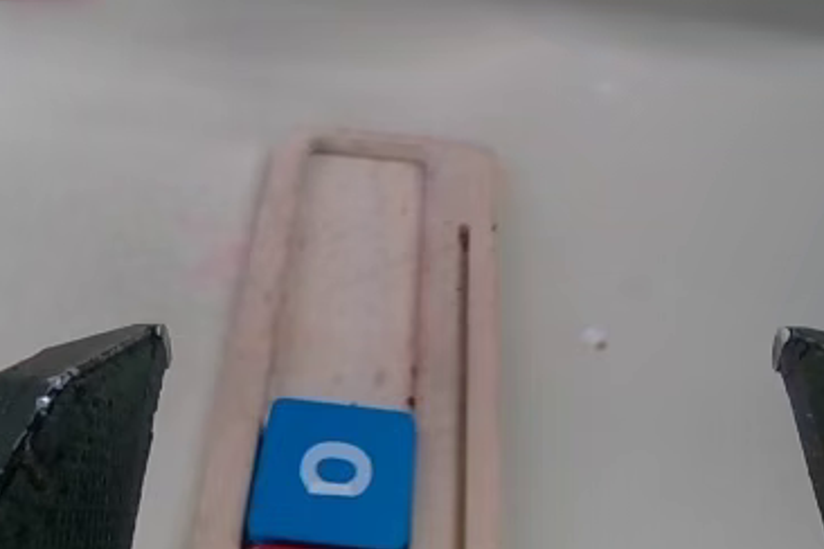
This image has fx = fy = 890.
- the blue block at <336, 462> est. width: 31 mm
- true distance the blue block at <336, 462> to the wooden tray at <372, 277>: 51 mm
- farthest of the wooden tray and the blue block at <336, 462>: the wooden tray
